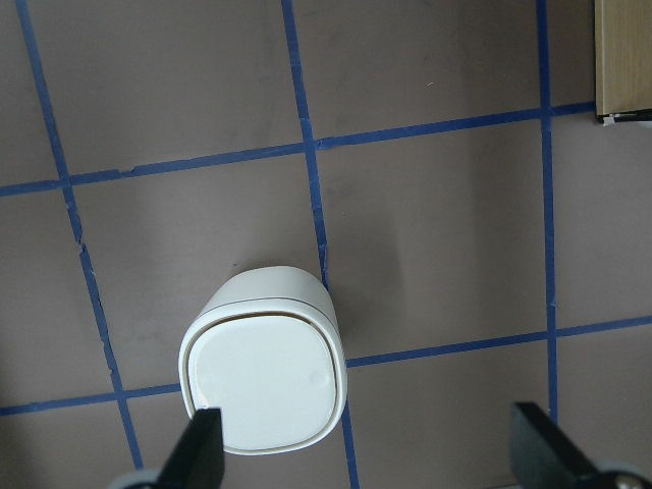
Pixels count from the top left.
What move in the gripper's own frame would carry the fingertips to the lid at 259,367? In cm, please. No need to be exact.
Measured from the fingertips in the end effector's frame, the lid at 259,367 lies 7cm to the left, 6cm down and 21cm forward.
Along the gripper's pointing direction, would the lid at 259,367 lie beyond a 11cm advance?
yep
